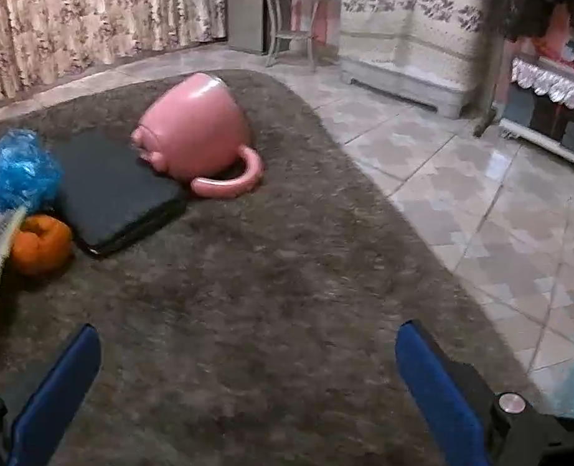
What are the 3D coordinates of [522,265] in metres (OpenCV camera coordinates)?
(0.690, 0.101, 0.968)

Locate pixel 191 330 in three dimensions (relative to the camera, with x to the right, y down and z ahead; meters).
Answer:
(-0.048, 0.051, 0.189)

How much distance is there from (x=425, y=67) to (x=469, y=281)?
121.2 centimetres

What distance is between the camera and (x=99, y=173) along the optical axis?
0.269 m

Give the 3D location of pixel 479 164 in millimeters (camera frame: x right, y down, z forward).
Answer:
(789, -266, 1409)

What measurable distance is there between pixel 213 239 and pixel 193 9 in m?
2.784

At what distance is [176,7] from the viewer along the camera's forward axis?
2305mm

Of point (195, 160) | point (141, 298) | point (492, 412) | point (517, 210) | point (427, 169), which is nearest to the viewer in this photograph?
point (492, 412)

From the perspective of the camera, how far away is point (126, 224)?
9.05 inches

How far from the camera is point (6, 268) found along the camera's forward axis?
0.205 m

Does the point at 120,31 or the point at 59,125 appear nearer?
the point at 59,125

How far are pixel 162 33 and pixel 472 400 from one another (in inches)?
112.50

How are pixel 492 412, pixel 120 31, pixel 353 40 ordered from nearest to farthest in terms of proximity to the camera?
1. pixel 492 412
2. pixel 353 40
3. pixel 120 31

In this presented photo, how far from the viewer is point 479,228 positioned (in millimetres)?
1084

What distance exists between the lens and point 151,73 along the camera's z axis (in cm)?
212.0

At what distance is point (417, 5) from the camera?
1515 millimetres

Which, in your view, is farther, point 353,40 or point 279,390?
point 353,40

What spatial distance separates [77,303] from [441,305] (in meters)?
0.210

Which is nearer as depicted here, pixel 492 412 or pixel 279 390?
pixel 492 412

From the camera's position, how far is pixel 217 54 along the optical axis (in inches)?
96.76

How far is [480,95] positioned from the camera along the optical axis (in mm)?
1786

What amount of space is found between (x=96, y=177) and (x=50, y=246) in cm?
8.4

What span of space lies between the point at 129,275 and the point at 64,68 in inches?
95.84
